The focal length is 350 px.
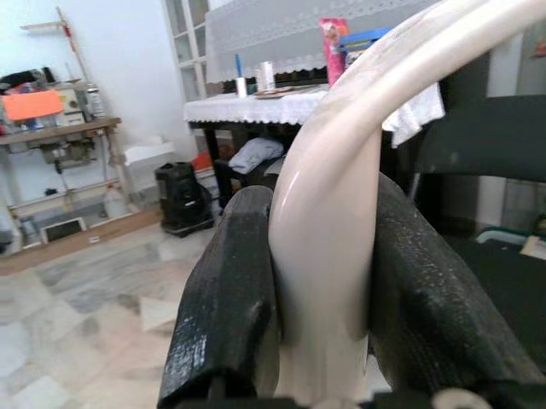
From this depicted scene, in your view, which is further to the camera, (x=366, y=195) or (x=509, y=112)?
(x=509, y=112)

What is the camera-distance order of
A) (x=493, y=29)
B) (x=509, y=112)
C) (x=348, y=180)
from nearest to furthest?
(x=348, y=180), (x=493, y=29), (x=509, y=112)

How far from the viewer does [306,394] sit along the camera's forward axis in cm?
7.7

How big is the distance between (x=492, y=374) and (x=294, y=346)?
44 mm

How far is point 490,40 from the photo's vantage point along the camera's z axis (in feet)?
0.274

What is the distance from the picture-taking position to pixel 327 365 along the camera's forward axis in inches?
2.98

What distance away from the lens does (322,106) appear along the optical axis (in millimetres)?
64

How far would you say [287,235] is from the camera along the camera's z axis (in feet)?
0.211

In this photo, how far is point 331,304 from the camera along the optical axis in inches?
2.71

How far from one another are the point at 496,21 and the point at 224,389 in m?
0.104

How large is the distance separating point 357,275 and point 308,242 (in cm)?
1.3

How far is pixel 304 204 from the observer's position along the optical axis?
60 mm

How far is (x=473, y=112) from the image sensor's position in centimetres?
86.0

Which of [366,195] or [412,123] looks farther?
[412,123]

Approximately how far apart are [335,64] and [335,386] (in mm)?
1154

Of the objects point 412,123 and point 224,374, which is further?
point 412,123

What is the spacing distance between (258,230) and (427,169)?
2.944ft

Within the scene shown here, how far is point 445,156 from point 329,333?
35.65 inches

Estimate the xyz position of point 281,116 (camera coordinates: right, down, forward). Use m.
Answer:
(0.036, -0.321, 1.352)

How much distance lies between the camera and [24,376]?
3.704 ft

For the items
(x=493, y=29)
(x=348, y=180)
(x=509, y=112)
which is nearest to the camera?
(x=348, y=180)

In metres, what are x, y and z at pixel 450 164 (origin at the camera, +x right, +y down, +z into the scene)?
(0.444, -0.083, 0.858)

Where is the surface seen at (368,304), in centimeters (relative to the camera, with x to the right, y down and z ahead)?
(2.0, 2.2, 7.1)
